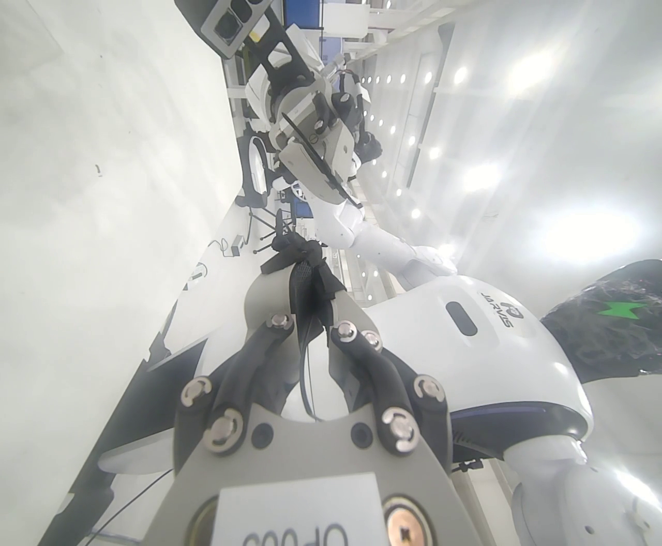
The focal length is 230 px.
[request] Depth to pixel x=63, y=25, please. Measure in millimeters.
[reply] 213 millimeters
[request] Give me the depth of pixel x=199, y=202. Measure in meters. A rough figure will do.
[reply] 0.46 meters
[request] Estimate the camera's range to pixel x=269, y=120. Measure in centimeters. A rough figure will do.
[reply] 26 centimeters
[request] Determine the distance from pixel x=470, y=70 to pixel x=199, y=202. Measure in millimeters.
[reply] 6058 millimeters
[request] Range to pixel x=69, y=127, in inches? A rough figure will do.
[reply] 9 inches
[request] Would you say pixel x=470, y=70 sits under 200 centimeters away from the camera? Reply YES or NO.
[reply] NO
